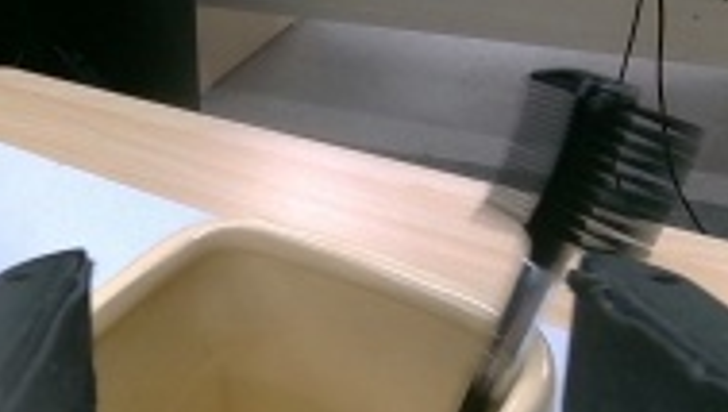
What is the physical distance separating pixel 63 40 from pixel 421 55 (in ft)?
2.91

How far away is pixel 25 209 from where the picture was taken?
37.3 centimetres

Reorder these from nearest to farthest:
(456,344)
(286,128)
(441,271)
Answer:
(456,344) → (441,271) → (286,128)

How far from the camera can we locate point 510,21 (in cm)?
144.4

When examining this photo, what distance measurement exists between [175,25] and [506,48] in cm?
81.4

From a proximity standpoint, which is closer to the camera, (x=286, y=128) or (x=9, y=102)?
(x=9, y=102)

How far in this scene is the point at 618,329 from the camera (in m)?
0.09

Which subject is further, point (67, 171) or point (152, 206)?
point (67, 171)

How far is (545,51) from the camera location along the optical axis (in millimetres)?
1448

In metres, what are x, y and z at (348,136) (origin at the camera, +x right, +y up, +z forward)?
(-0.037, 0.138, 1.713)

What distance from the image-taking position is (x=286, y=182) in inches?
16.43

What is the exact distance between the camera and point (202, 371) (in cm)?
17.9

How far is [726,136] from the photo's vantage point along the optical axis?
1.46 meters

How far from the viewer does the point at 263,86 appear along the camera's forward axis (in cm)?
195.2

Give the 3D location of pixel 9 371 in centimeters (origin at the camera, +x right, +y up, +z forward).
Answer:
(-3.2, -1.5, 7.2)

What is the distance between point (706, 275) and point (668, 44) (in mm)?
1089

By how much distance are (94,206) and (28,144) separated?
0.402ft

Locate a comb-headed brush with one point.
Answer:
[579, 182]
